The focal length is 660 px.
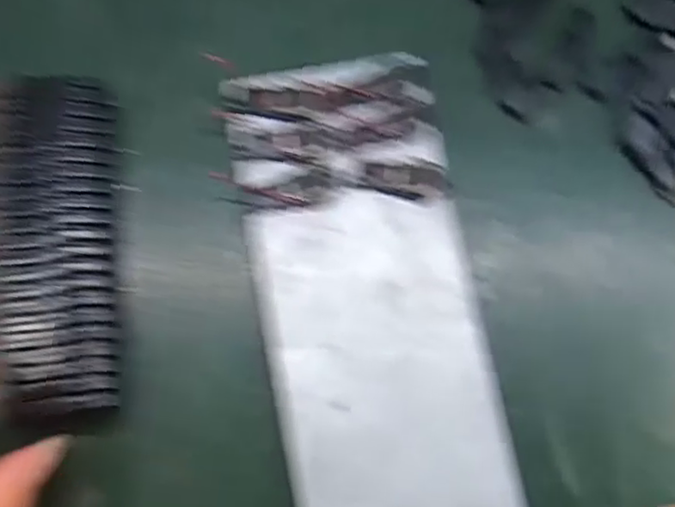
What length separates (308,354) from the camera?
0.247 m

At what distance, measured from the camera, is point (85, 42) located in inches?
11.50

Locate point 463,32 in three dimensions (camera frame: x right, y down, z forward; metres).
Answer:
(0.055, -0.094, 0.308)

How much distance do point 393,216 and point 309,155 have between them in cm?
4.1

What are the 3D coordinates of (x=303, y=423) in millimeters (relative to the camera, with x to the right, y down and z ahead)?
(-13, 64, 239)

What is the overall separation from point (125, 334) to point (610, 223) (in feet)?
0.654

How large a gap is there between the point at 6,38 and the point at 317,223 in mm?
155

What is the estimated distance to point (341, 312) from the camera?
0.833ft

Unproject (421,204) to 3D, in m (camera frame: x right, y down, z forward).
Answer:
(0.033, -0.018, 0.269)

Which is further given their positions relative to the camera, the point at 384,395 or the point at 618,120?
the point at 618,120

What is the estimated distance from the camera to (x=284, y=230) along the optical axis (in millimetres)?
261

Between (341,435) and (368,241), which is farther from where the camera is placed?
(368,241)

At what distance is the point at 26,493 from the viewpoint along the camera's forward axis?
21.2 cm

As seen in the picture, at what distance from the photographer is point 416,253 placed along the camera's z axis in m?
0.263

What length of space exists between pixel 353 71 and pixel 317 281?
0.295ft

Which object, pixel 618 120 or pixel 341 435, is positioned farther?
pixel 618 120

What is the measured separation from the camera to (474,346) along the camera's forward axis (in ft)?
0.823

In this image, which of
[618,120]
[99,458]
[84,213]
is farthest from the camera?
[618,120]

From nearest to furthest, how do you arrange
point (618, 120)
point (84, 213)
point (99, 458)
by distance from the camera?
point (99, 458) → point (84, 213) → point (618, 120)

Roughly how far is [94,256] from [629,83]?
0.233m

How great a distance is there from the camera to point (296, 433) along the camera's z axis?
23.7 cm

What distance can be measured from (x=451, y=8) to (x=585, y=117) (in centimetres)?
7.8

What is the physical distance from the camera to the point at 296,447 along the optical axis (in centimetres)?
23.6
